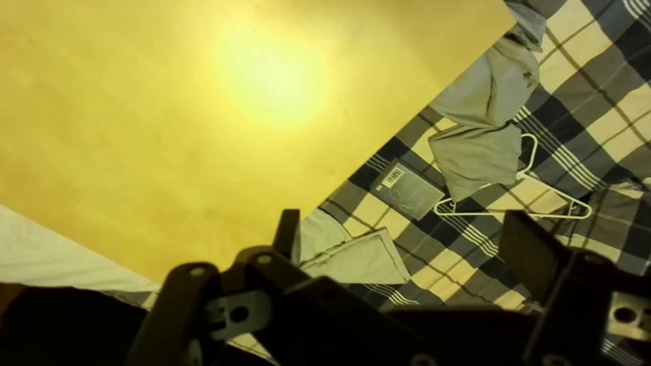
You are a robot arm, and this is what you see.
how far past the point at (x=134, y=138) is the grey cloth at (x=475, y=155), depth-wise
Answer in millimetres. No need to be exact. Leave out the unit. 503
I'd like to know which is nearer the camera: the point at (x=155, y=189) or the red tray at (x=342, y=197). red tray not visible
